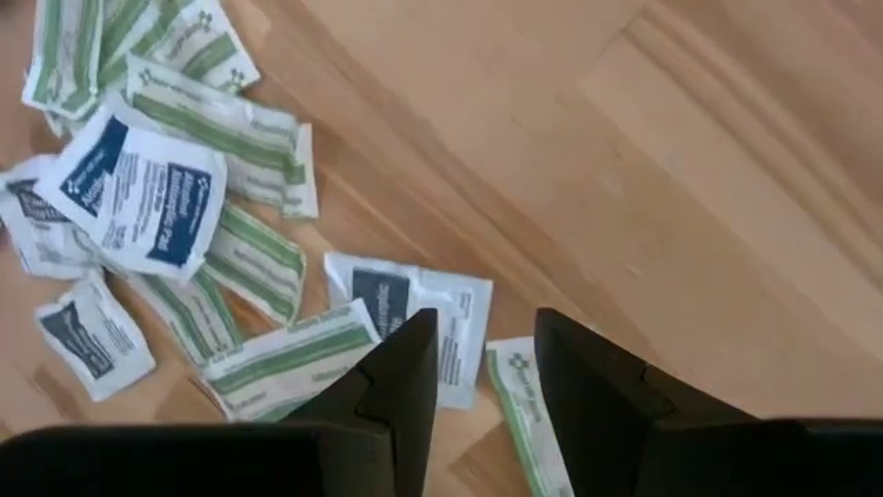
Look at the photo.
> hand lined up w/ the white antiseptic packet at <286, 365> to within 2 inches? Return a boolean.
false
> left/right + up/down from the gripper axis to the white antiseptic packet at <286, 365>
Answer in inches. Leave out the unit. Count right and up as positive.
(-2.8, -1.7)
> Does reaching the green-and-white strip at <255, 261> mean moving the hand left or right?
left
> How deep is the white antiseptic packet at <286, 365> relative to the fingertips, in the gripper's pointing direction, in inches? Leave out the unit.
1.7
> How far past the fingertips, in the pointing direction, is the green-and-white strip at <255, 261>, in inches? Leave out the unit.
2.1
